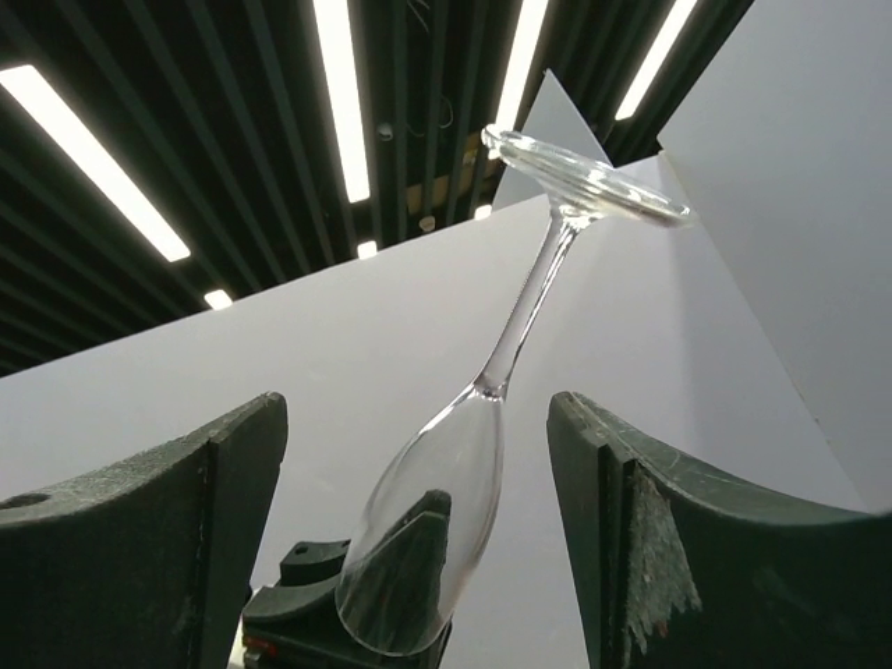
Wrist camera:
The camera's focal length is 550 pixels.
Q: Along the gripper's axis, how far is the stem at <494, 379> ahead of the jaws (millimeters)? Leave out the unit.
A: 34
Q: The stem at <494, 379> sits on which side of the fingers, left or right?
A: right
